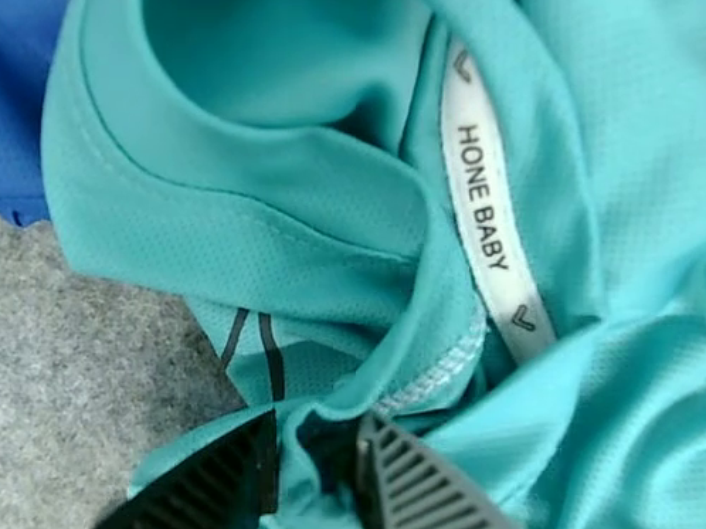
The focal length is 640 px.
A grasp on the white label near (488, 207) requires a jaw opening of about 10 millimetres.
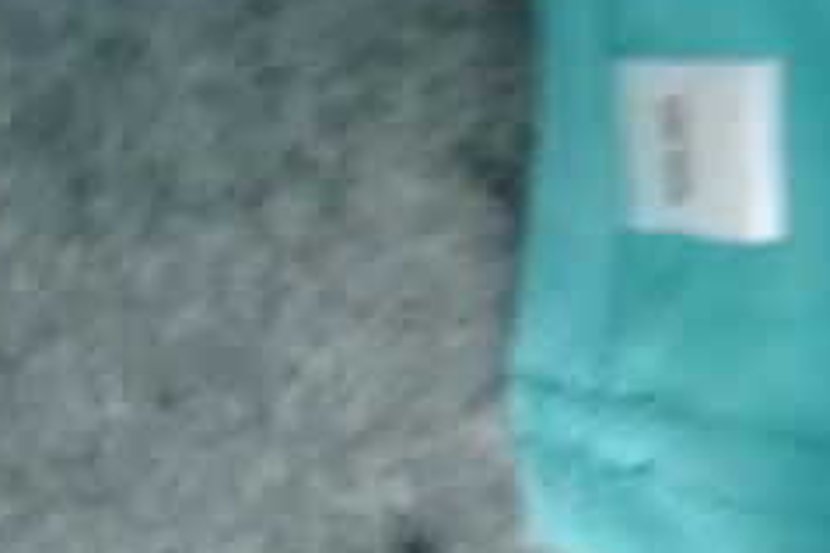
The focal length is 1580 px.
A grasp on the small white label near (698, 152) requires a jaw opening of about 16 millimetres.
